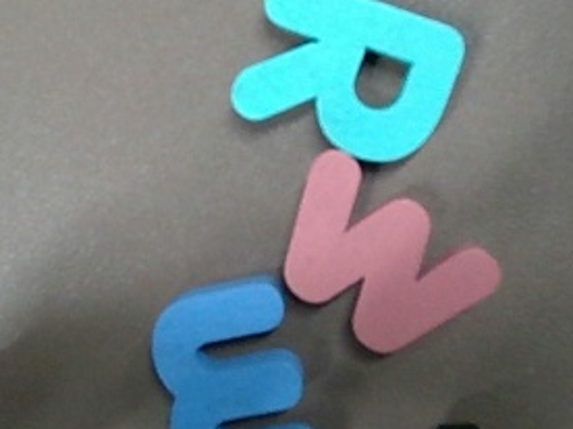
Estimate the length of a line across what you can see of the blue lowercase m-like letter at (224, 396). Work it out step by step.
Physical span ~ 2.3 cm
Endpoints: (173, 409), (304, 376)
Span in the image = sqrt((304 - 173)**2 + (409 - 376)**2) = 135 px
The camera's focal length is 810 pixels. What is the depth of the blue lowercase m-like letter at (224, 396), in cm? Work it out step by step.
Depth = focal length * physical span / span in the image = 810 * 2.3 / 135 = 13.8 cm
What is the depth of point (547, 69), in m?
0.136
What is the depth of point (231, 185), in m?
0.143
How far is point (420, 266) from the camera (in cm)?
13.8
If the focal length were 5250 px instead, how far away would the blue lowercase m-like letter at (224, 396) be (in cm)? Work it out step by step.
Depth = focal length * physical span / span in the image = 5250 * 2.3 / 135 = 89.4 cm
